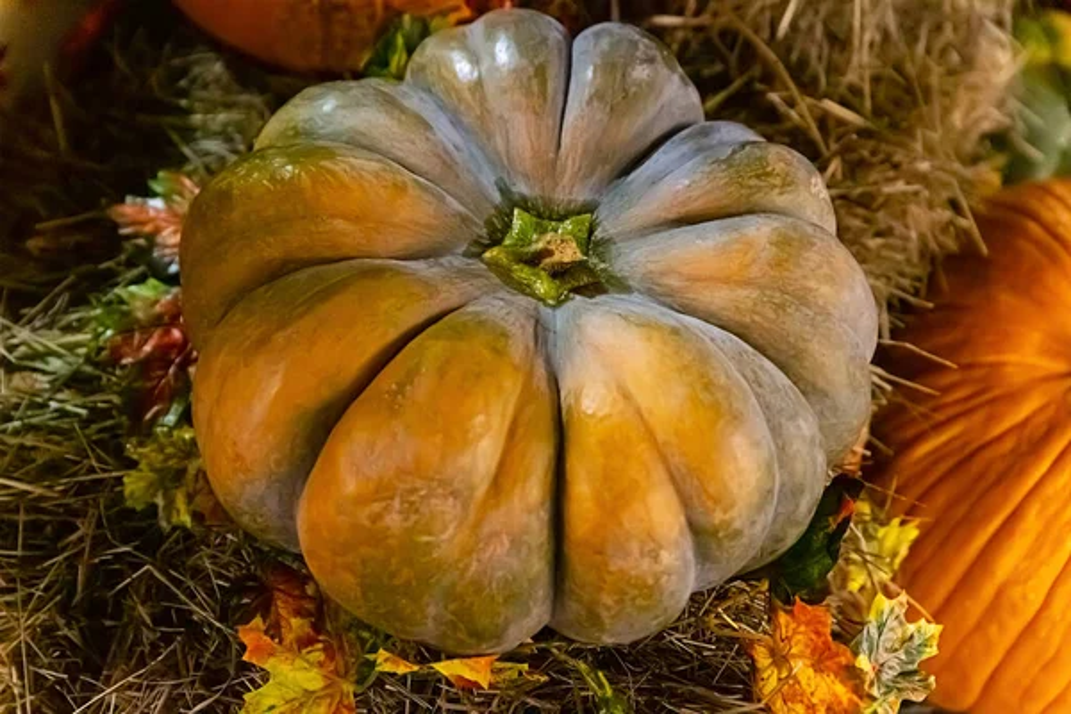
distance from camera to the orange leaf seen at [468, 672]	92 cm
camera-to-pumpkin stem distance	90 cm
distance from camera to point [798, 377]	93 cm
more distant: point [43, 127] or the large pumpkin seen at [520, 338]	point [43, 127]
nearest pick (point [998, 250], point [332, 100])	point [332, 100]
